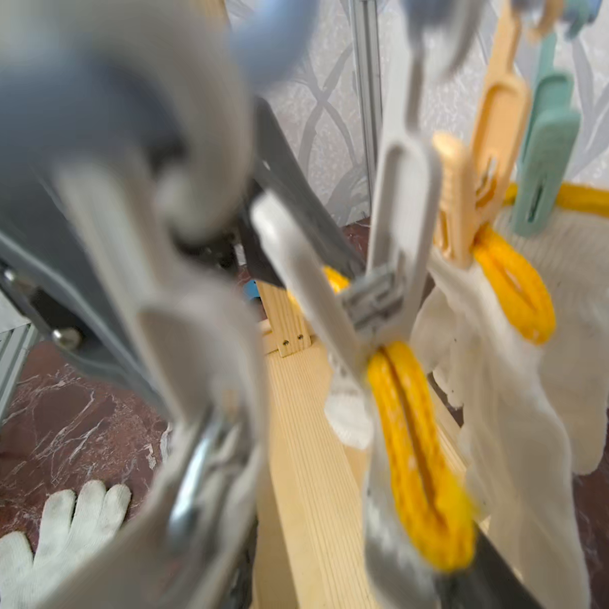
Prompt: Give the lateral move that would center the gripper on the glove at <28, 574>. Use a full sentence.
Response: The lateral shift required before the jaws line up with the glove at <28, 574> is 310 mm left.

Prompt: Tell me how much farther the gripper must advance to line up with the glove at <28, 574>. Use a full sentence.
Response: Along the tool axis, the glove at <28, 574> sits beyond the tool tip by 127 mm.

Prompt: In the hand cam, gripper up or down to aim squarely at the glove at <28, 574>? Use a full sentence.
Response: To face the glove at <28, 574> head-on, the arm should shift in its camera frame down.

